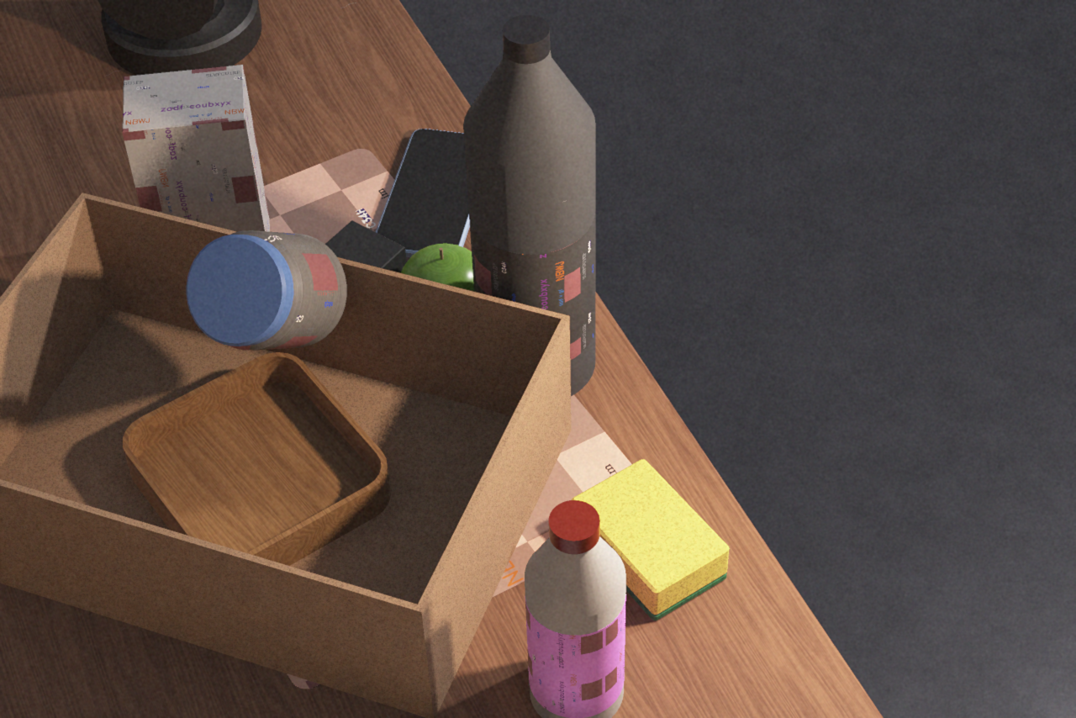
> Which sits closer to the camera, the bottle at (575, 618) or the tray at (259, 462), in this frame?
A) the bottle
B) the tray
A) the bottle
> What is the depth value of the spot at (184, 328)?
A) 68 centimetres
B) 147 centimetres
B) 147 centimetres
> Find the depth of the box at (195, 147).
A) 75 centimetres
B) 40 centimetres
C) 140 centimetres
C) 140 centimetres
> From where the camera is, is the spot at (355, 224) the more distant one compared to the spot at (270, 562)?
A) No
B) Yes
B) Yes
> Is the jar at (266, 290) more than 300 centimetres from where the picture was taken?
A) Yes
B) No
B) No
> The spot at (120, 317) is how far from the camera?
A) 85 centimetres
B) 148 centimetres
B) 148 centimetres
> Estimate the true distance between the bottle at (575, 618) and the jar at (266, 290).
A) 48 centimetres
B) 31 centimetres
B) 31 centimetres
